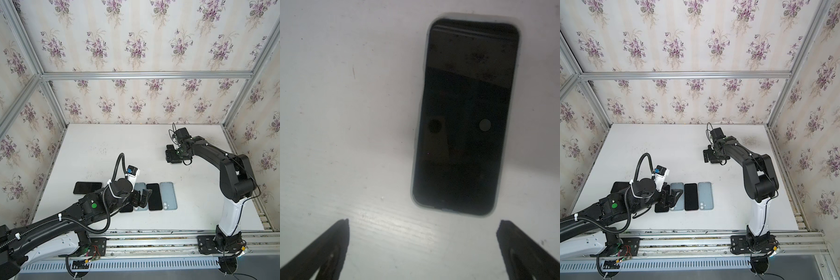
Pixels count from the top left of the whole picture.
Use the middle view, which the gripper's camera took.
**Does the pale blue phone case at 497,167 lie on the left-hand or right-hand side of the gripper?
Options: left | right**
right

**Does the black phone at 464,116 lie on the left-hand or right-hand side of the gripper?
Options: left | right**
right

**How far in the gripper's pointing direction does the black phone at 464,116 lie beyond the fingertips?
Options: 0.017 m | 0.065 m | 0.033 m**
0.065 m

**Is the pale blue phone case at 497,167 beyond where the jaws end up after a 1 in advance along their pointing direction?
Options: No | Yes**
Yes

